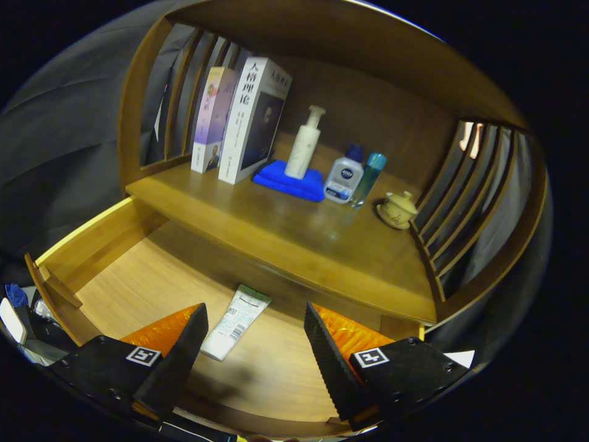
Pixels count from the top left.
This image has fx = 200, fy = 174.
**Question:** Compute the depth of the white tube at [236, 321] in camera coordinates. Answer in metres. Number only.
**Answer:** 0.231

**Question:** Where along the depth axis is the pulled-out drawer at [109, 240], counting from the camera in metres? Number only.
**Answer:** 0.212

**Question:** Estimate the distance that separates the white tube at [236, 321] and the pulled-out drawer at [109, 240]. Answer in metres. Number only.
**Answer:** 0.245

